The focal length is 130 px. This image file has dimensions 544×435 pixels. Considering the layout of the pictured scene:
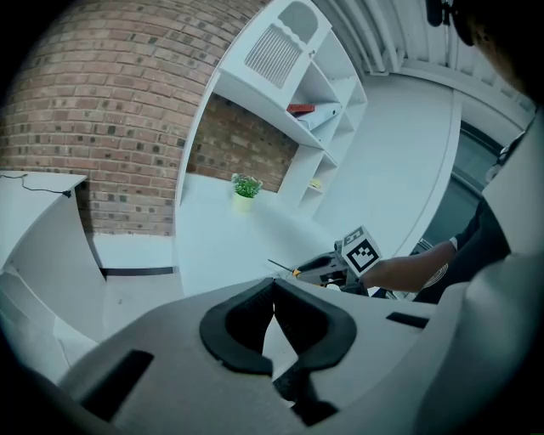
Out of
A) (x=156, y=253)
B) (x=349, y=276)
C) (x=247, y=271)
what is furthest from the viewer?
(x=156, y=253)

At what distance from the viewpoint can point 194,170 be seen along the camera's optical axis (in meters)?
0.66

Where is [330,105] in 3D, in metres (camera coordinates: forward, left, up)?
(0.599, -0.351, 0.665)

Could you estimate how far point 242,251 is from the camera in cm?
39.7

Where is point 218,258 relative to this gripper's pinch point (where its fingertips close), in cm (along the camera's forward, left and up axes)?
(21.8, 15.8, -6.8)

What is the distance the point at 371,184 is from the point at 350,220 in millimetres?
381

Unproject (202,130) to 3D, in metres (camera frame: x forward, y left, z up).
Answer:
(0.566, 0.375, 0.456)

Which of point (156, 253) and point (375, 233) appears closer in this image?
point (156, 253)

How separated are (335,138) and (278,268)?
1111 mm

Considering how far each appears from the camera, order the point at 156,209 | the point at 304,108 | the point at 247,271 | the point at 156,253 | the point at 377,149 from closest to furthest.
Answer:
the point at 247,271 → the point at 304,108 → the point at 156,209 → the point at 156,253 → the point at 377,149

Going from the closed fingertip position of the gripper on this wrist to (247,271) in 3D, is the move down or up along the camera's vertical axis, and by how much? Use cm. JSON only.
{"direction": "down", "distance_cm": 10.4}

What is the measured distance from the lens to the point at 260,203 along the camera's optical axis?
887 millimetres

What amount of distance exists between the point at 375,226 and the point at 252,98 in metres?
1.27

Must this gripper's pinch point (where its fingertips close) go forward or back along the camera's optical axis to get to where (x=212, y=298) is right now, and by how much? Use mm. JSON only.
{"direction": "back", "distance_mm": 49}

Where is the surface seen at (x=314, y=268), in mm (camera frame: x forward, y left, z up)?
(325, -113, -145)

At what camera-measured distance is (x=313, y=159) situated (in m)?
0.81

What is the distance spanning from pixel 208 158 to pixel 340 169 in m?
1.18

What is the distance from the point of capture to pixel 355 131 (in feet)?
2.73

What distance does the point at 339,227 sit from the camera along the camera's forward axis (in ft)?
3.84

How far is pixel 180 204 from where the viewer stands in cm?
46.1

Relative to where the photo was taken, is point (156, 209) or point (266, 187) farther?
point (266, 187)

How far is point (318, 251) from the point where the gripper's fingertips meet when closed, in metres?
0.57

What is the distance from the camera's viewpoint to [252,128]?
71.2 centimetres

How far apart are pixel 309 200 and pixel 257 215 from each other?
606 millimetres

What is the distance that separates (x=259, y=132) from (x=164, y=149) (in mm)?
574

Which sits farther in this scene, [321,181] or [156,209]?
[321,181]

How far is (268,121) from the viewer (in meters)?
0.67
